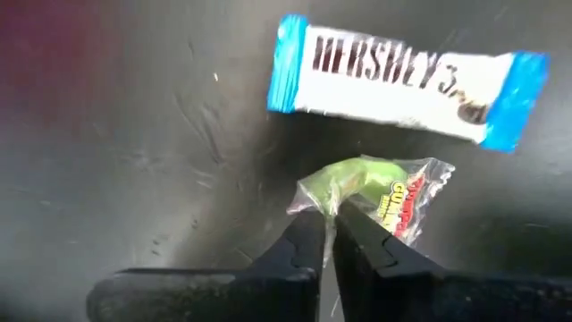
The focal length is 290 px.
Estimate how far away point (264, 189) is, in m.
0.123
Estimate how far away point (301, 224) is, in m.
0.080
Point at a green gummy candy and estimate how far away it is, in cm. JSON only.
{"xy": [357, 182], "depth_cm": 11.2}
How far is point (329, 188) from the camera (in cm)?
10.8
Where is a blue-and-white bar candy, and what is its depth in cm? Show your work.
Position in the image: (407, 80)
Endpoints: (273, 63), (535, 104)
Span in pixels = sqrt((535 - 273)^2 + (104 - 63)^2) = 265 px
Actual span: about 9.5 cm
Depth = focal length * actual span / span in pixels = 290 * 9.5 / 265 = 10.4 cm
